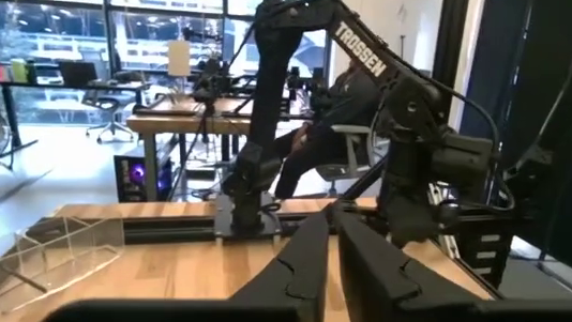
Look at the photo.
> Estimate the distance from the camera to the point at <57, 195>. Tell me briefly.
111.4 inches or so.
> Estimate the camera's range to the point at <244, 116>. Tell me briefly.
Roughly 74.5 inches from the viewpoint.
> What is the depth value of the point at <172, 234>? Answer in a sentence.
It's roughly 25.1 inches from the lens.
